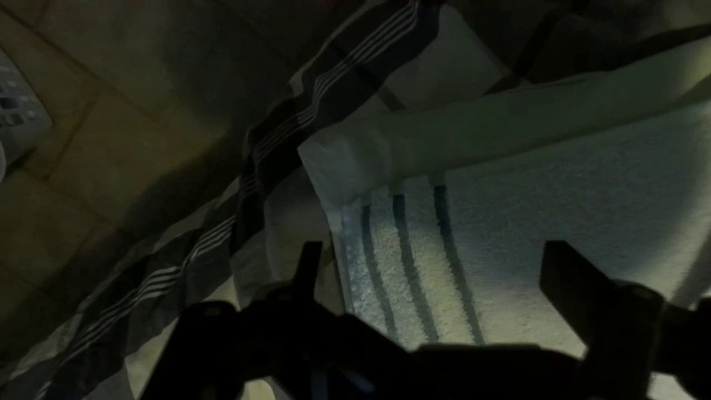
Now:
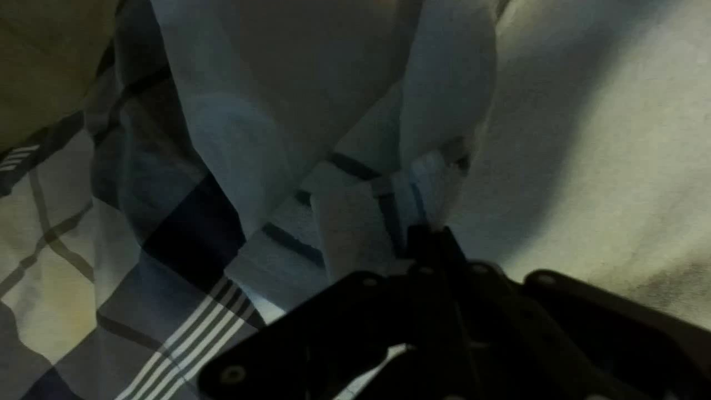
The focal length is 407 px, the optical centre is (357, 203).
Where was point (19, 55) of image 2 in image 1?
[128, 120]
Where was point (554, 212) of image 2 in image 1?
out of view
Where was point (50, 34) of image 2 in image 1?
[156, 101]
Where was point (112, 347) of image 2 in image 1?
out of view
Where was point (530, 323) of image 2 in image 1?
on the gripper
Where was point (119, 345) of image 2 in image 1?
out of view
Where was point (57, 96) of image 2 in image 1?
[158, 156]
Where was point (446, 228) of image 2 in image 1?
moved
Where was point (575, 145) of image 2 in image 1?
out of view
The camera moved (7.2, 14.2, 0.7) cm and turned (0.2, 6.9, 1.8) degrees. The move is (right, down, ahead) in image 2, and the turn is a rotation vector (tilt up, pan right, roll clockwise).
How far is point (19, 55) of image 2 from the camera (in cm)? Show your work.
In image 1: (128, 120)
Lens distortion: small
Corrected for the turn = (128, 120) rotated by (-0.2, -6.9, -1.8) degrees = (56, 123)
Disparity in y = 123 - 55 = 68 px
Pixels from centre = 123 - 203 = -80 px
Depth = (focal length * move down - pixels from centre * move ahead) / disparity = (407 * 14.2 - (-80) * 0.7) / 68 = (5779.4 - (-56)) / 68 = 5835.4 / 68 = 85.8 cm
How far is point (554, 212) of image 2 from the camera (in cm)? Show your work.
In image 1: out of view, so can't triangulate
Estimated depth ~ 19.3 cm
